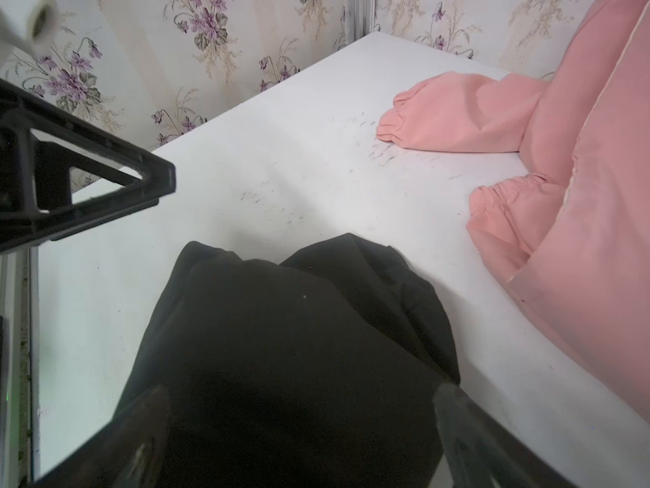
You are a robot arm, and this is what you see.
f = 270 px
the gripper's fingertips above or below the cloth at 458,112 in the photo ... Below.
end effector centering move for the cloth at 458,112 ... Right: 18.7 centimetres, up: 7.0 centimetres.
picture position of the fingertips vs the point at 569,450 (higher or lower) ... Higher.
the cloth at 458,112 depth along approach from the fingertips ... 28.1 centimetres.
